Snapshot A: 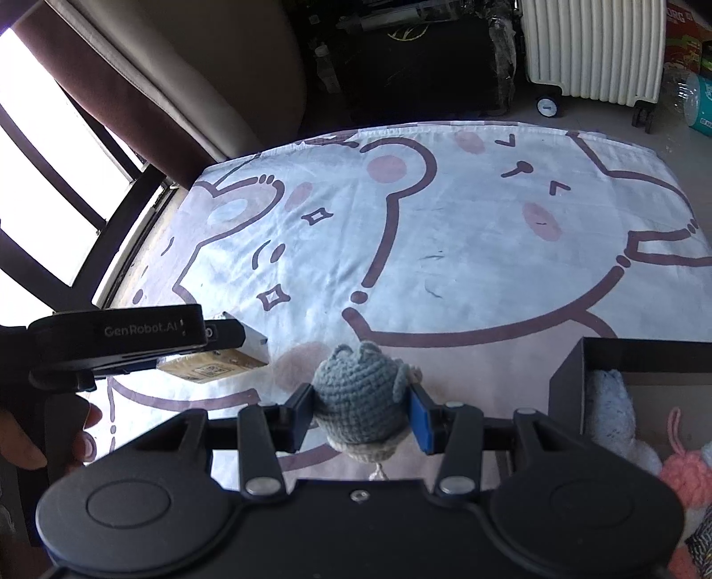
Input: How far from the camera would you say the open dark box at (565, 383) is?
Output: 0.153 metres
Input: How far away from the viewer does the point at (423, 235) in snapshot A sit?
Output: 0.284 metres
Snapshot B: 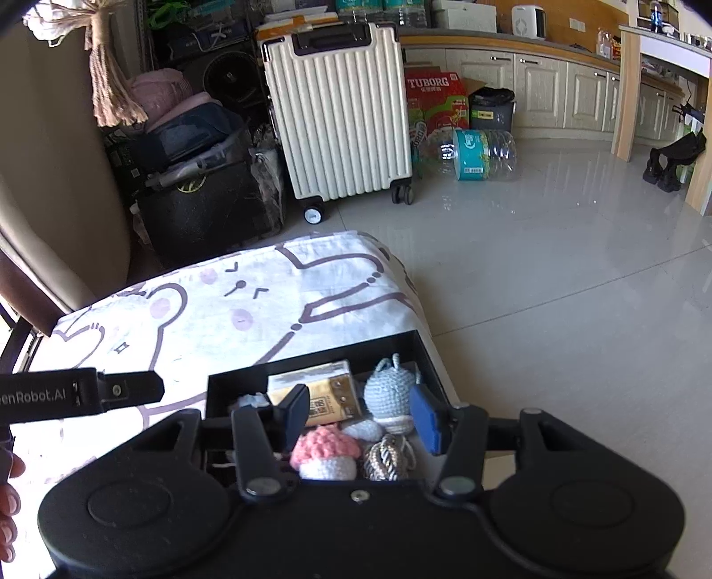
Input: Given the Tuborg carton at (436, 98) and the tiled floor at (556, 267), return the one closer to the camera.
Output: the tiled floor
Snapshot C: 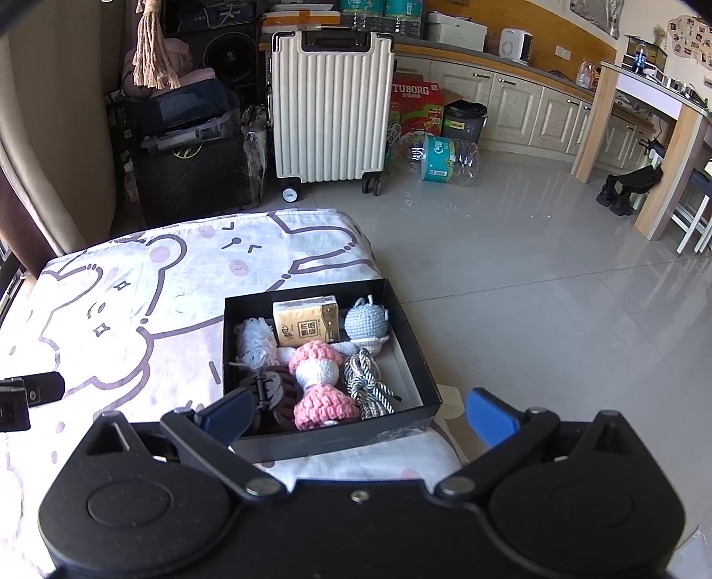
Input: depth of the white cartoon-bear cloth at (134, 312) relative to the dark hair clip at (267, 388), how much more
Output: 0.114 metres
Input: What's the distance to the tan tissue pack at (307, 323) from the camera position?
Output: 0.382 metres
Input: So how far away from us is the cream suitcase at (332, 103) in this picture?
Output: 0.815 metres
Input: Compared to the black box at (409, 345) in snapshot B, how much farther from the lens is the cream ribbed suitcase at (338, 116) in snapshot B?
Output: 0.442 metres
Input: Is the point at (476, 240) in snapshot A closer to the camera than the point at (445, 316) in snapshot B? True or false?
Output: true
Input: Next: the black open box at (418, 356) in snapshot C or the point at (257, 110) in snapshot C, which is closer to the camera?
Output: the black open box at (418, 356) in snapshot C
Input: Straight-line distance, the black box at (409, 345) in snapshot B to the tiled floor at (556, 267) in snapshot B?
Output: 0.573 metres
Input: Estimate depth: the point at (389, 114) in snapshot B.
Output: 0.764 metres
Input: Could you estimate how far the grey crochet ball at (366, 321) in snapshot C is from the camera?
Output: 0.379 metres
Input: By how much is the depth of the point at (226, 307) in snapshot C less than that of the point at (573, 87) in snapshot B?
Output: 0.821 metres
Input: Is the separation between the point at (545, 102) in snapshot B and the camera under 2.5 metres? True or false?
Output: true
